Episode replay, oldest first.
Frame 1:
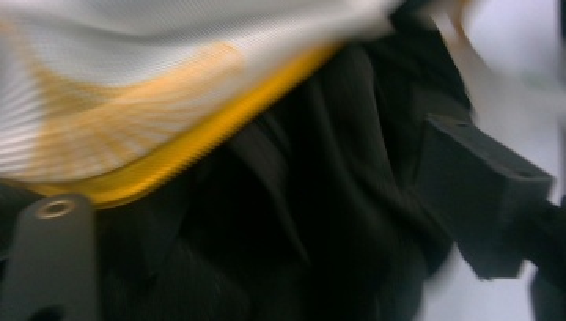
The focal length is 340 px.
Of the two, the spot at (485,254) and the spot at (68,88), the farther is the spot at (68,88).
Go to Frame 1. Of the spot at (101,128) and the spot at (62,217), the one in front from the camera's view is the spot at (62,217).
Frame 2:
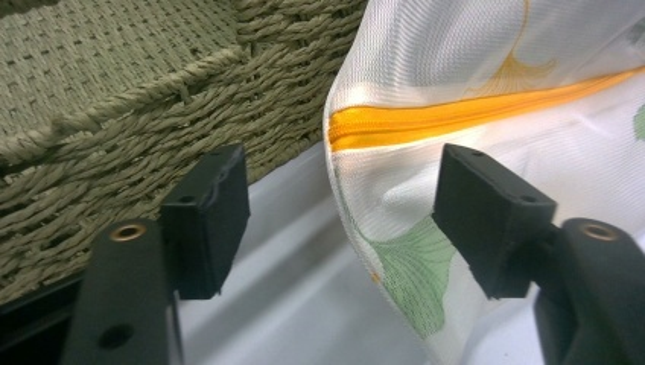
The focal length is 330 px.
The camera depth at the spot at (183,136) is 122 millimetres.
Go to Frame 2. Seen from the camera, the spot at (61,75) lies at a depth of 217 millimetres.
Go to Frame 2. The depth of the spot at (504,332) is 136 millimetres.
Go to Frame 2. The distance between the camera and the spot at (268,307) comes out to 138 millimetres.
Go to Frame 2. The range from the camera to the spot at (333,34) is 145 millimetres.
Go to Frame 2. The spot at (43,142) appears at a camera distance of 92 millimetres.
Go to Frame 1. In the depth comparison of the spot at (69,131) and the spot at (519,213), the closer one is the spot at (519,213).
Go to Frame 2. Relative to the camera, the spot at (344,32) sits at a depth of 149 millimetres.
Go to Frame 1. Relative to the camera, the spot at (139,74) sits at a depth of 148 millimetres.
